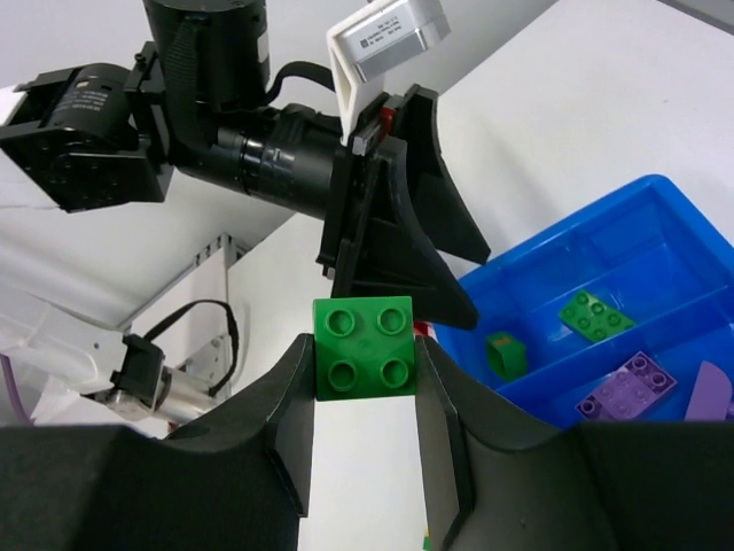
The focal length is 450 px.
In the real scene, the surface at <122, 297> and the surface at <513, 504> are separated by 103.3cm, point to point.
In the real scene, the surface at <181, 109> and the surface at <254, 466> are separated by 22.0cm, point to point.
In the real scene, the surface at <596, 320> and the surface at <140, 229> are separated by 77.6cm, point to point.
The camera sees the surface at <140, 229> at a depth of 82.4cm.
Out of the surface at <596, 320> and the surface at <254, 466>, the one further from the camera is the surface at <596, 320>.
